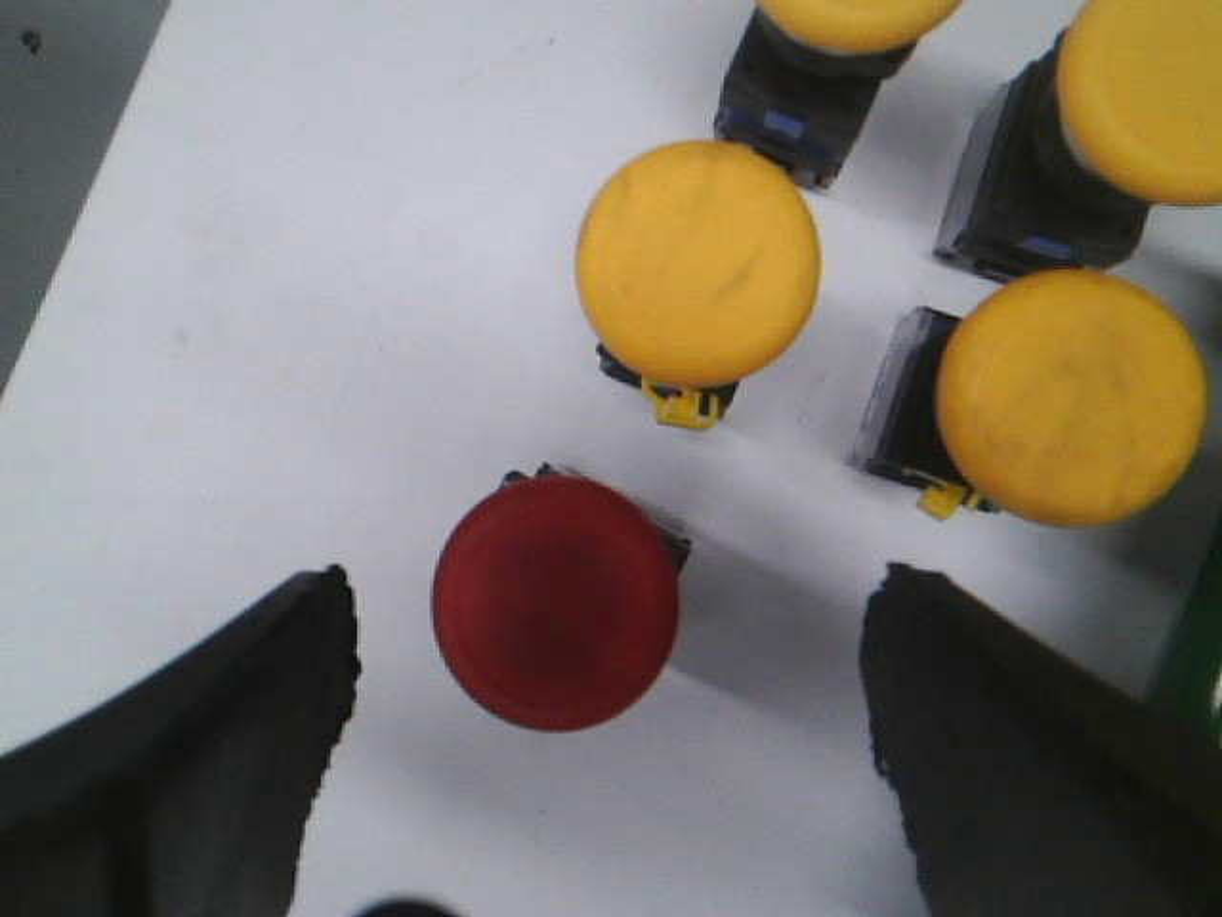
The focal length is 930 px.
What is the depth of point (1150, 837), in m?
0.066
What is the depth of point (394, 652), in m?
0.220
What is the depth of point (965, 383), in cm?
14.1
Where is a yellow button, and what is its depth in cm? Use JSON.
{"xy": [1072, 381], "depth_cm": 13.9}
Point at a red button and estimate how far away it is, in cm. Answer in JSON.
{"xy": [558, 581], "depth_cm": 14.3}
